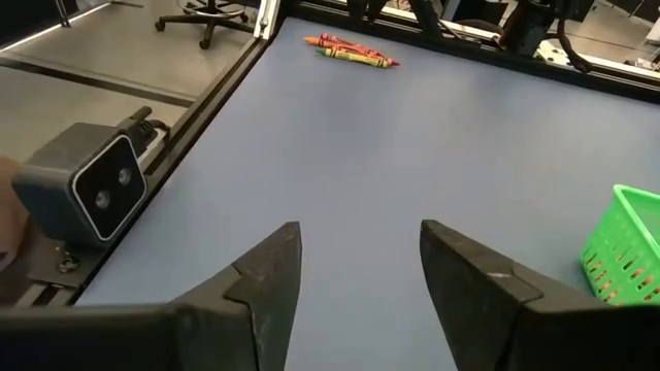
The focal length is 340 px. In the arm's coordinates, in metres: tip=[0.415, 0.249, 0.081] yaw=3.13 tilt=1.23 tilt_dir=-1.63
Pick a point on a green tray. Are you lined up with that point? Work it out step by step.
Green tray: pixel (620, 259)
Going straight down, the gripper lands at: (325, 352)
Offset right in the picture ≈ 0.170 m
Offset up in the picture ≈ 0.052 m
Picture right, in the arm's axes = (cos(yaw), sin(yaw)) = (cos(3.13), sin(3.13)) = (-1.000, 0.012)
Picture up, in the arm's axes = (-sin(yaw), cos(yaw)) = (-0.012, -1.000)
Move = offset right × picture right + offset up × picture up = 0.170 × (-1.000, 0.012) + 0.052 × (-0.012, -1.000) = (-0.171, -0.050) m
Goal = tip + move = (0.415, 0.249) + (-0.171, -0.050) = (0.244, 0.199) m
Distance to move = √((-0.171)² + (-0.050)²) = 0.178 m
Lined up (within 0.02 m)? 0.178 ≥ 0.02, so no
